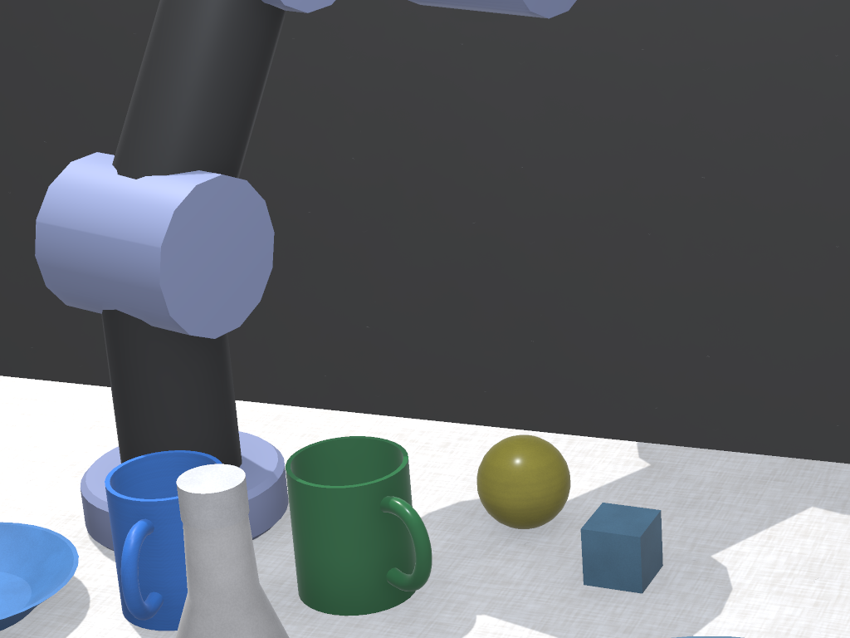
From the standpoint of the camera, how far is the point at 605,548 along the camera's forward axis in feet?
4.266

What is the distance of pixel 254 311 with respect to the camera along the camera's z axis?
175.1 cm

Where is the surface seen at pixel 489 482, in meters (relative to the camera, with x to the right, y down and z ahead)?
(0.040, 0.102, 1.368)

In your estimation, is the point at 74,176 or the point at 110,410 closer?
the point at 74,176

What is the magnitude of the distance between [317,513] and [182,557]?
8.4 centimetres

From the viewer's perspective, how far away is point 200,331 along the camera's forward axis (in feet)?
4.409

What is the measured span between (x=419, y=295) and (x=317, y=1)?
36.4 centimetres

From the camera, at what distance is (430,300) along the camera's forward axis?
1.683m

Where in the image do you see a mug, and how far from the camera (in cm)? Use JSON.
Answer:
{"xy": [355, 526], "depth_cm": 128.0}

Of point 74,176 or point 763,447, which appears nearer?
point 74,176

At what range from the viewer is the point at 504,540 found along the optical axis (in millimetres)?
1379

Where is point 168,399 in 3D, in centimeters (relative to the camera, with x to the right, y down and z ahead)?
(-16.2, 5.1, 137.5)

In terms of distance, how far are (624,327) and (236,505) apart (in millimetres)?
730

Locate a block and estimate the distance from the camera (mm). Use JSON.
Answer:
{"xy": [622, 547], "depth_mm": 1295}

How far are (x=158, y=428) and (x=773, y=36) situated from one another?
1.642ft

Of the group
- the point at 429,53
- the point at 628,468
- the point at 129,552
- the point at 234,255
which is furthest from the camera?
the point at 429,53

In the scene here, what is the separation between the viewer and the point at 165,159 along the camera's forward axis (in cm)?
134.3

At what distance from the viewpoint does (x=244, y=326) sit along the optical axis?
176.0 centimetres

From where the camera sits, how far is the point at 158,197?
4.342 ft
